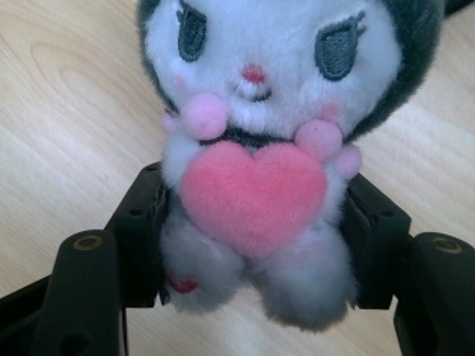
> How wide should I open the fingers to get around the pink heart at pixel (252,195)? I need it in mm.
25 millimetres
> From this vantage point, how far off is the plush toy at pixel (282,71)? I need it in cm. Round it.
6 centimetres
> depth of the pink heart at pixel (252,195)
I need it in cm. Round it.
6 centimetres
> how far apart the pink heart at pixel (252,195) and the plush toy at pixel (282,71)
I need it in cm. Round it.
2 centimetres
